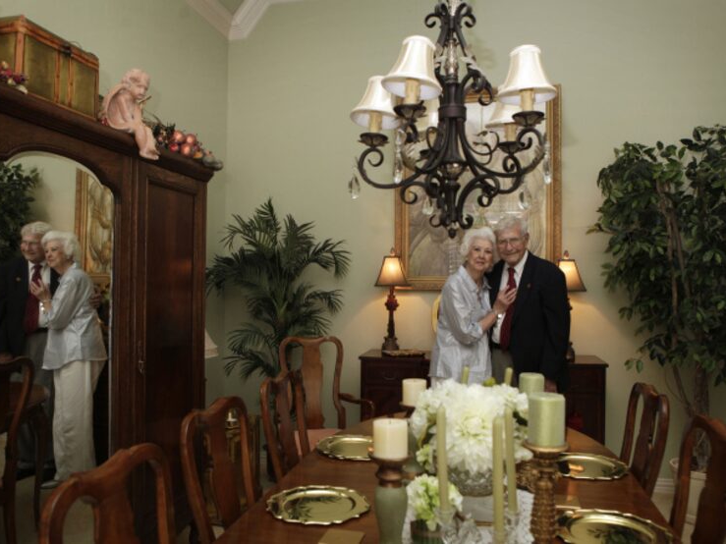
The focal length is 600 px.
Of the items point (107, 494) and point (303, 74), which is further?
point (303, 74)

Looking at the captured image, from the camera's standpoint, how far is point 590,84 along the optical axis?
449 cm

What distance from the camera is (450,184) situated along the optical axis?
2428 millimetres

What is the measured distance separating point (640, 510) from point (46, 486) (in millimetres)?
2156

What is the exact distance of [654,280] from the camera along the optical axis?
12.8ft

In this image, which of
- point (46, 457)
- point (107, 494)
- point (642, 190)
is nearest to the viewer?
point (107, 494)

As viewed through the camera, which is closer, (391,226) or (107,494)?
(107,494)

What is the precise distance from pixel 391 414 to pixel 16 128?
2.41 metres

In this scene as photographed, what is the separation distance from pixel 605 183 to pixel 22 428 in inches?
144

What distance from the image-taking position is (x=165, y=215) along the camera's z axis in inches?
125

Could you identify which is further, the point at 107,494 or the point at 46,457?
the point at 46,457

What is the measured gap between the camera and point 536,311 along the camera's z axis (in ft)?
11.0

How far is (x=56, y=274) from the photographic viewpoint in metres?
2.41

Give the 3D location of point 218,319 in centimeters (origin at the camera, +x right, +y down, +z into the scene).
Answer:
(-119, 39, 498)

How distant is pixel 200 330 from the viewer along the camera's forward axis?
3496 millimetres

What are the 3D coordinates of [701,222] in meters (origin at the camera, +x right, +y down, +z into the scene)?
(2.08, -0.30, 3.69)

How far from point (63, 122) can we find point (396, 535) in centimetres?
206

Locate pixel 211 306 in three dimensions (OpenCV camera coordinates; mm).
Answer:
(-1227, 283, 4896)

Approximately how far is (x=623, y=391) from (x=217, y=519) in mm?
2968

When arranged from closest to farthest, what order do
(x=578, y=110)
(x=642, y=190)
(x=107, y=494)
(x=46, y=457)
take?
1. (x=107, y=494)
2. (x=46, y=457)
3. (x=642, y=190)
4. (x=578, y=110)

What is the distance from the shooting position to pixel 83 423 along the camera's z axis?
2603 mm

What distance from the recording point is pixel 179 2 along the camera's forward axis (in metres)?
4.40

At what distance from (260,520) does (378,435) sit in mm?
726
